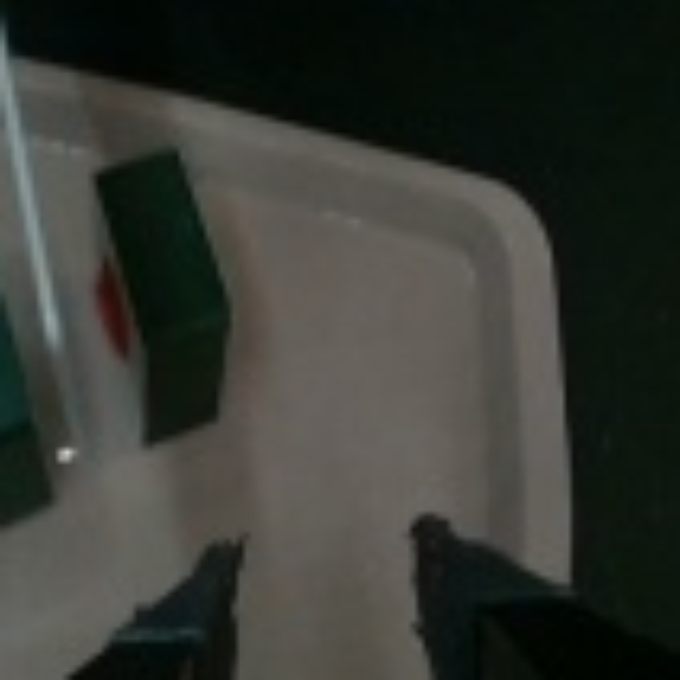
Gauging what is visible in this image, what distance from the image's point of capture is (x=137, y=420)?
0.251 meters

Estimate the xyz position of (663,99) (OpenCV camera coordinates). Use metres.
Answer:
(0.099, -0.055, 0.316)

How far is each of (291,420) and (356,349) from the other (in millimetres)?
23

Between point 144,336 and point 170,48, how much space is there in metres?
0.101

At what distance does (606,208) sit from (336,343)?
0.089 m

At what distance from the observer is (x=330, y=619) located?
0.242m

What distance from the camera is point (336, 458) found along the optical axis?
0.842ft

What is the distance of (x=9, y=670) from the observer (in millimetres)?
226

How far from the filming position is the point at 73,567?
236 mm

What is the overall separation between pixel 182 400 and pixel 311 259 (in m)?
0.054

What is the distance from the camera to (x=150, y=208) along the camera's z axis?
22.6 centimetres

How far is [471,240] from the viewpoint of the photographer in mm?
279

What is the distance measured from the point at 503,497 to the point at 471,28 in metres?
0.116

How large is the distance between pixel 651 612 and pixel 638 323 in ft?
0.208

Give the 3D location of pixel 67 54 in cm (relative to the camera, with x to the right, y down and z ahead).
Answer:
(-7.7, -6.0, 28.7)

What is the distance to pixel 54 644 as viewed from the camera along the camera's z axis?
0.229m

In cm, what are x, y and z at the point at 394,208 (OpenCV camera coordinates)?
(1.5, -2.6, 27.7)

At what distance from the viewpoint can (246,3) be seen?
30.3 cm
